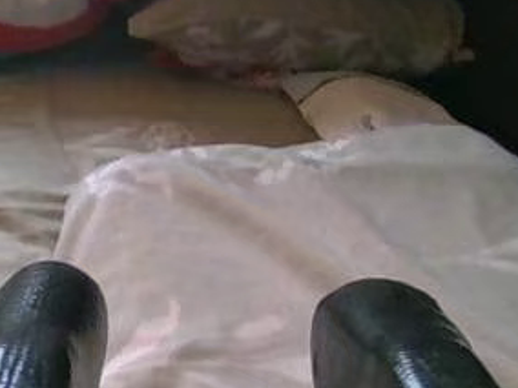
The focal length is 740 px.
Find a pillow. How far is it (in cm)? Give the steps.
Location: (230, 20)
Edges: (130, 19), (462, 23)
Apparent size = √((462 - 130)² + (23 - 19)²) = 332 px
Real size ≈ 41.7 cm
Distance = focal length · real size / apparent size = 740 · 41.7 / 332 = 92.9 cm
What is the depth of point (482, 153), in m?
0.548
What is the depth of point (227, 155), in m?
0.565
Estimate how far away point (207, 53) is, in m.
0.882
